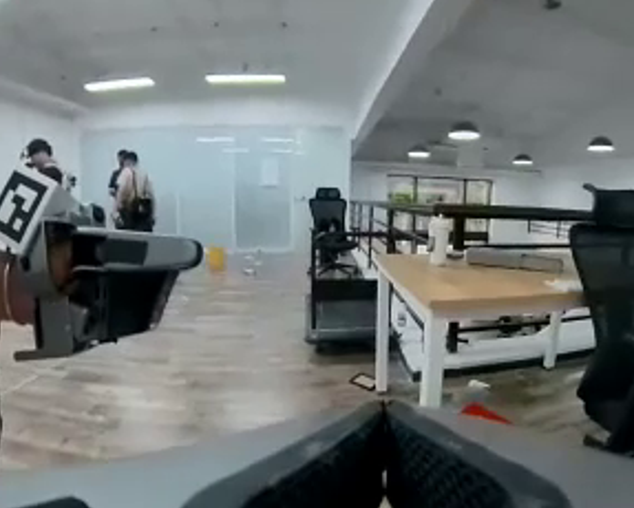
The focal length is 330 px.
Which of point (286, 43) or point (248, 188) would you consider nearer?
point (286, 43)

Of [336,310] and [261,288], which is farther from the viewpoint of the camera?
[261,288]

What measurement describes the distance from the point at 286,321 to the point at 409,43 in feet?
7.77

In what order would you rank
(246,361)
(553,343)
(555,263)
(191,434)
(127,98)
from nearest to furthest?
(555,263)
(191,434)
(553,343)
(246,361)
(127,98)

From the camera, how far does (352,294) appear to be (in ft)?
6.70

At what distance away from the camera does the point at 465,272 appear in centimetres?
119.1

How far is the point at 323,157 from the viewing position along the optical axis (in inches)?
232.59

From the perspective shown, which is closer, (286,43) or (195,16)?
(195,16)

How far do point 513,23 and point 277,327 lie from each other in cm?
447.4

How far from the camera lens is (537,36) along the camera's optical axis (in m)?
3.30

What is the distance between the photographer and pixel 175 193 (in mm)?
6014

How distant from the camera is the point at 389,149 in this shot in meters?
6.23

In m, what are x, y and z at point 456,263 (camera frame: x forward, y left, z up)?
(1.380, -0.609, -0.048)

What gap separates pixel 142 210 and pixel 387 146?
14.807 feet

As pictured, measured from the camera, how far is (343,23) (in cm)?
407.4

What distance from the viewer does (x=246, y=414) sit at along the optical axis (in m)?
1.61

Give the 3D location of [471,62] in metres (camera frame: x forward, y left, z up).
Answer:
(4.450, -2.362, 3.084)

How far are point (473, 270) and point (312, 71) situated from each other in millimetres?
5425

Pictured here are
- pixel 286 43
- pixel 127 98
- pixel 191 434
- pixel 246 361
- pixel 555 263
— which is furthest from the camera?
pixel 127 98

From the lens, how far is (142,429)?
4.825 ft

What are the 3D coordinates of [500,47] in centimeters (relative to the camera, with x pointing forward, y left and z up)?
(383.3, -253.9, 303.0)

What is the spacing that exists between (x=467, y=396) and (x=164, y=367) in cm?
182.3

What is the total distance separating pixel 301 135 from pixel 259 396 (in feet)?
16.43
